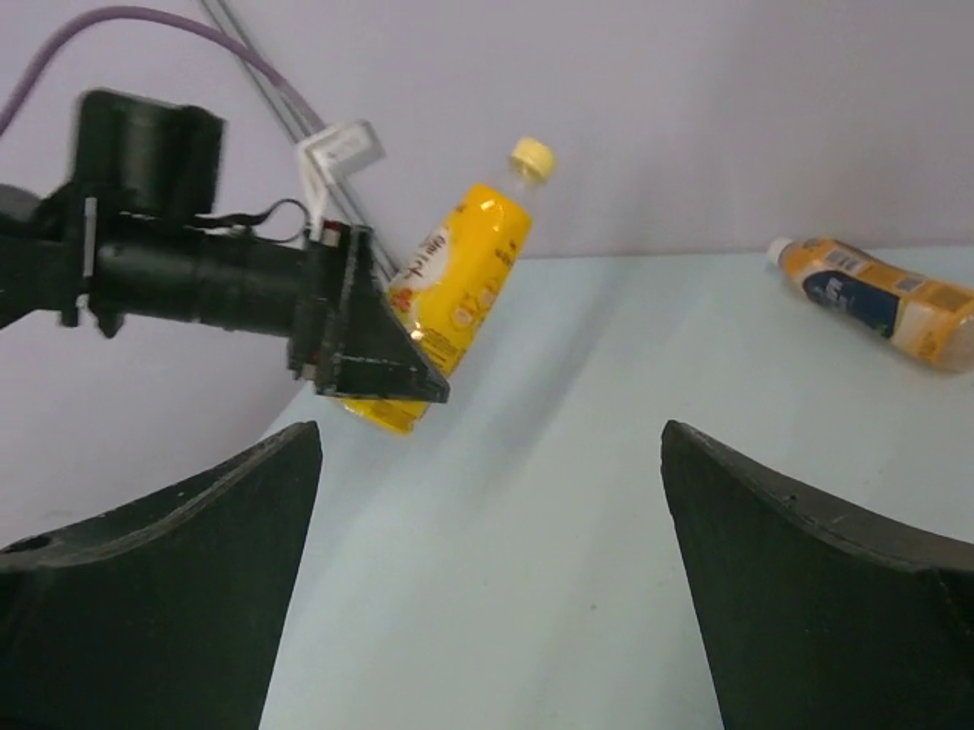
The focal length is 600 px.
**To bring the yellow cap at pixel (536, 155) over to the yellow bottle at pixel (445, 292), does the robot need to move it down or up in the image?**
down

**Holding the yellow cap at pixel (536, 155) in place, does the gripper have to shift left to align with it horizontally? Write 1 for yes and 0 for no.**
0

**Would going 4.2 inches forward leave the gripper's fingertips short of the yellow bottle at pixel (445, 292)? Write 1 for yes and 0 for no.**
1

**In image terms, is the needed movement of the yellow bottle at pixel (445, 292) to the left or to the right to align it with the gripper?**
right

